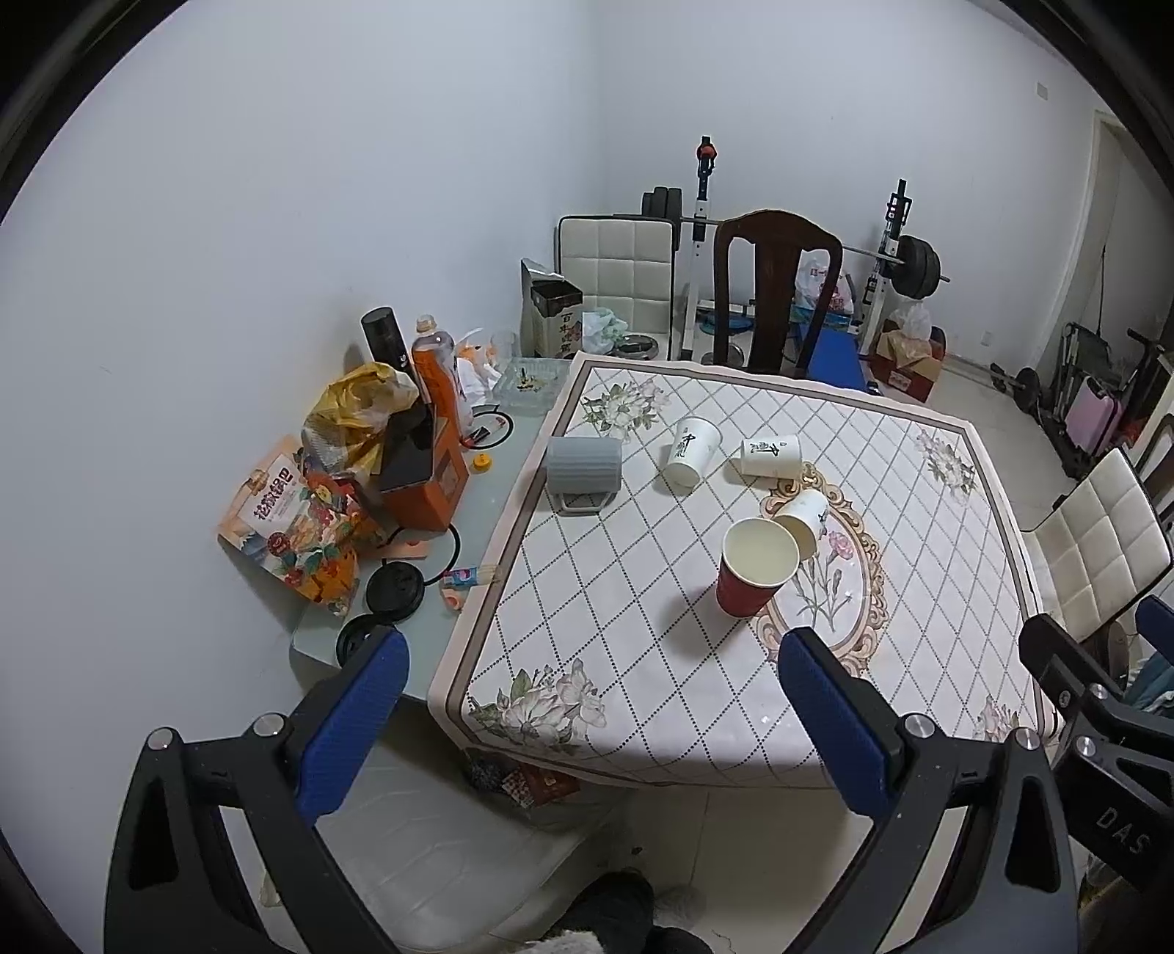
**At a 6 cm opening, is the grey ribbed mug too wide for the gripper fingers? True or false?**
true

**What is the camera-frame offset (left/right, up/down, forward/back) of the bottle located at [434, 352] relative to the grey ribbed mug located at [580, 465]? Report lengths in centimetres.**
left by 22.2, up by 17.5 and forward by 1.5

